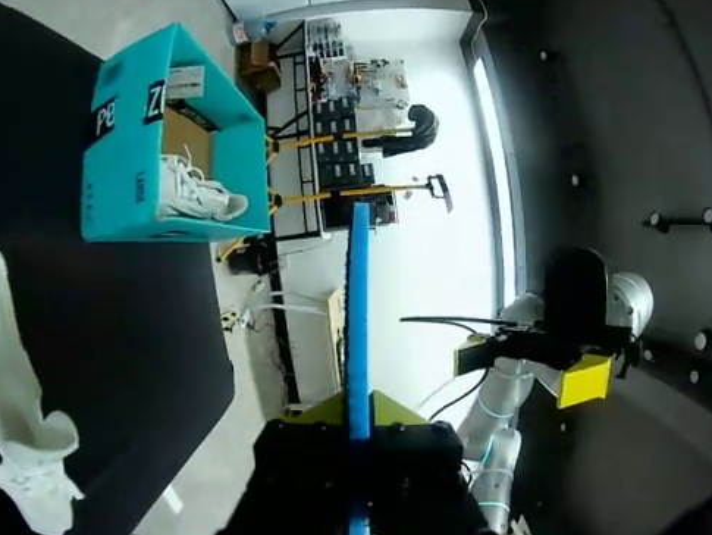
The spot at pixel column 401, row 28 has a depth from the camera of 9.0 ft.
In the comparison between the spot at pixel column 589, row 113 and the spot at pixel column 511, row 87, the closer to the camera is the spot at pixel column 589, row 113.
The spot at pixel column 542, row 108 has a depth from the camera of 8.7 ft.
